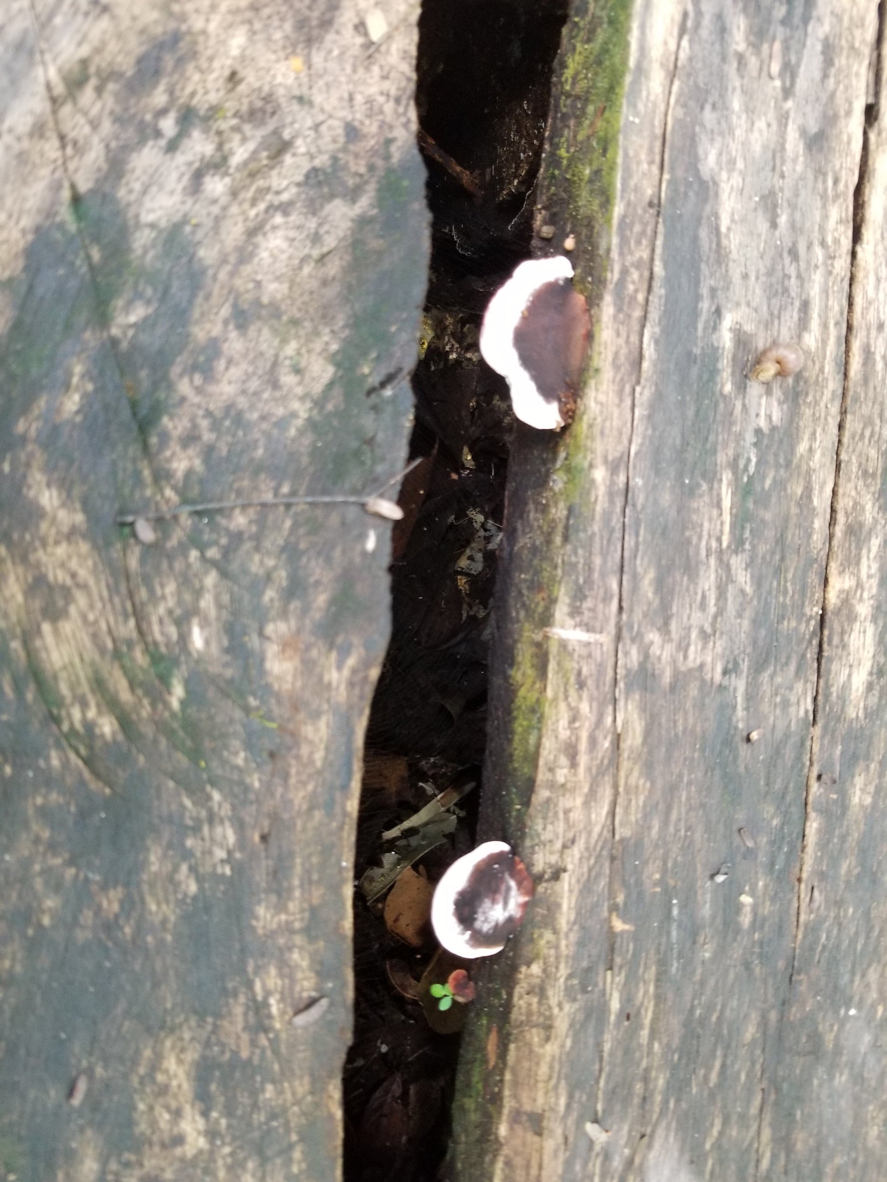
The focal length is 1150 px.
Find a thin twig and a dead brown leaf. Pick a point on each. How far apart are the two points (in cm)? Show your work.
Thin twig: at (261, 503), depth ≈ 27.0 cm
Dead brown leaf: at (409, 908), depth ≈ 37.8 cm
Gap across the image ≈ 12.9 cm
Depth gap = 37.8 − 27.0 = 10.8 cm
Straight-line distance = √(gap across the image² + depth gap²) = √(12.9² + 10.8²) = 16.8 cm
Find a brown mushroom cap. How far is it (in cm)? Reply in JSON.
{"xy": [482, 901], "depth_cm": 29.3}
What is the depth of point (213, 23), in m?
0.262
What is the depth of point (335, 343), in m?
0.273
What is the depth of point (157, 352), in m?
0.263
